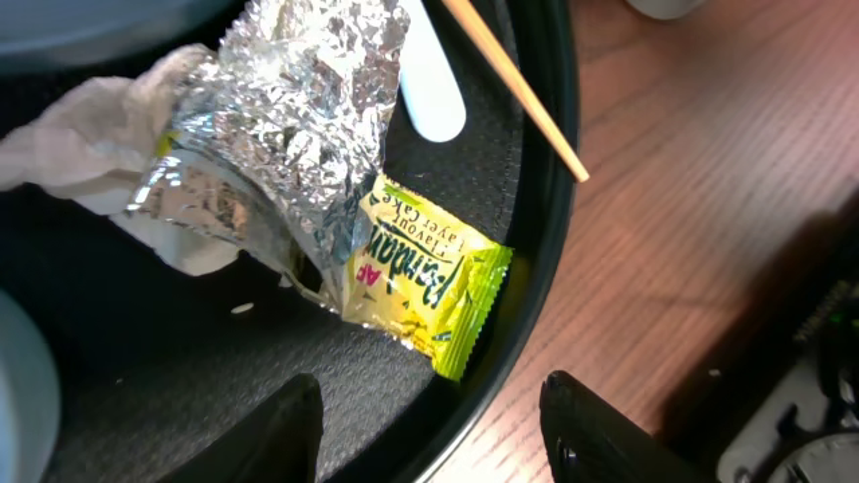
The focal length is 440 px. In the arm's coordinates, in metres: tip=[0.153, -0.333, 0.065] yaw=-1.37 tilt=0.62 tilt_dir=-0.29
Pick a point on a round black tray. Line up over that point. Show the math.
Round black tray: at (171, 366)
Where the gripper would land: (369, 346)
Offset right in the image ≈ -0.065 m
Offset up in the image ≈ -0.004 m
Image right, in the arm's axes = (cos(yaw), sin(yaw)) = (cos(-1.37), sin(-1.37)) = (0.199, -0.980)
Image up, in the arm's axes = (-sin(yaw), cos(yaw)) = (0.980, 0.199)
Move = offset right × image right + offset up × image up = -0.065 × (0.199, -0.980) + (-0.004) × (0.980, 0.199) = (-0.017, 0.063) m
Target = tip + move = (0.153, -0.333) + (-0.017, 0.063) = (0.136, -0.270) m
Length of the move = √((-0.017)² + 0.063²) = 0.065 m
Lined up already (within 0.02 m)? 0.065 ≥ 0.02, so no
